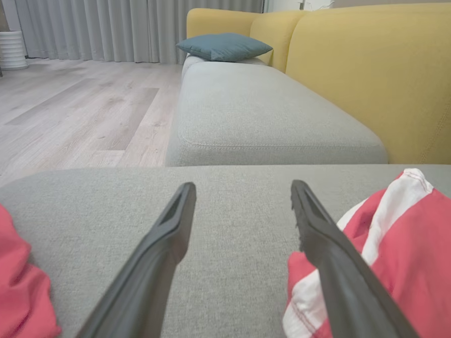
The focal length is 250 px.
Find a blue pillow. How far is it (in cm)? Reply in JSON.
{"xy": [229, 47], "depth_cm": 151.8}
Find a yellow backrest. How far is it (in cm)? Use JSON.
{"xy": [437, 70], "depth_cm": 54.2}
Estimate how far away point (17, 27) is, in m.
2.769
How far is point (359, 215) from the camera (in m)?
0.251
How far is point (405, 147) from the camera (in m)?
0.632
